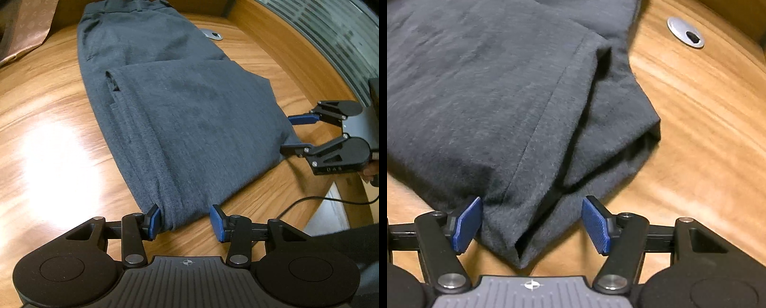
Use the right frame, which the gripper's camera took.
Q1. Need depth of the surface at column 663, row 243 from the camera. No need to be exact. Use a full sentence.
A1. The surface at column 663, row 243 lies at roughly 8 cm from the camera.

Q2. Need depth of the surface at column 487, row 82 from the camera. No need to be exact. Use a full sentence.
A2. The surface at column 487, row 82 lies at roughly 16 cm from the camera.

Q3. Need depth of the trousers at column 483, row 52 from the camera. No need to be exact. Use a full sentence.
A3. The trousers at column 483, row 52 lies at roughly 17 cm from the camera.

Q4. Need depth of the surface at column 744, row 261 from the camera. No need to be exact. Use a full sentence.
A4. The surface at column 744, row 261 lies at roughly 6 cm from the camera.

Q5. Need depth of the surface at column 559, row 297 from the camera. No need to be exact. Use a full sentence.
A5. The surface at column 559, row 297 lies at roughly 5 cm from the camera.

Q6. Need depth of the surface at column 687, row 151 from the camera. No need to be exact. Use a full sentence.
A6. The surface at column 687, row 151 lies at roughly 24 cm from the camera.

